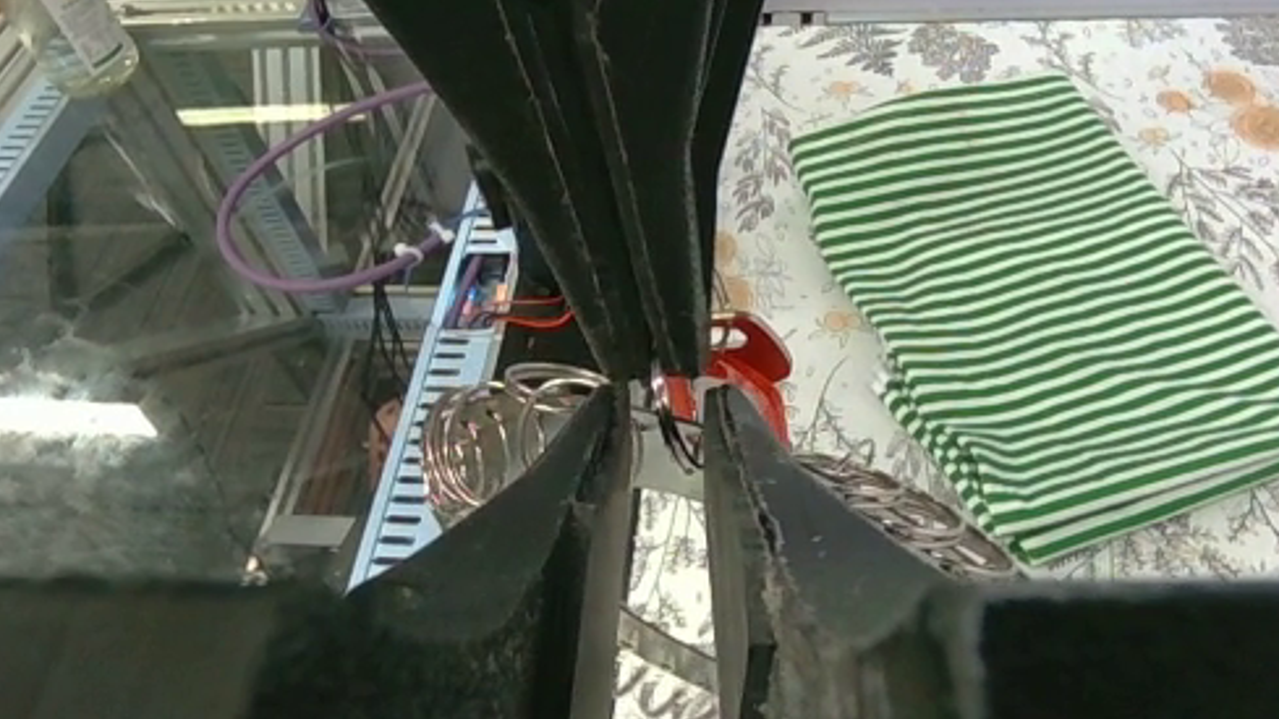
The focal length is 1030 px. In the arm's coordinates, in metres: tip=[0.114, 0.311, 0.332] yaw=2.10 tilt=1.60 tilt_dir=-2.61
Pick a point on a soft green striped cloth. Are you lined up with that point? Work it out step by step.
Soft green striped cloth: pixel (1091, 380)
Going straight down, the gripper lands at: (668, 403)
Error right in the image ≈ 0.175 m
Error up in the image ≈ 0.215 m
Image right, in the arm's axes = (cos(yaw), sin(yaw)) = (cos(2.10), sin(2.10)) = (-0.505, 0.863)
Image up, in the arm's axes = (-sin(yaw), cos(yaw)) = (-0.863, -0.505)
Move = error right * image right + error up * image up = 0.175 * (-0.505, 0.863) + 0.215 * (-0.863, -0.505) = (-0.274, 0.042) m
Target = tip + move = (0.114, 0.311) + (-0.274, 0.042) = (-0.160, 0.353) m
Length of the move = sqrt((-0.274)^2 + 0.042^2) = 0.277 m
Lined up (within 0.02 m)? 0.277 >= 0.02, so no
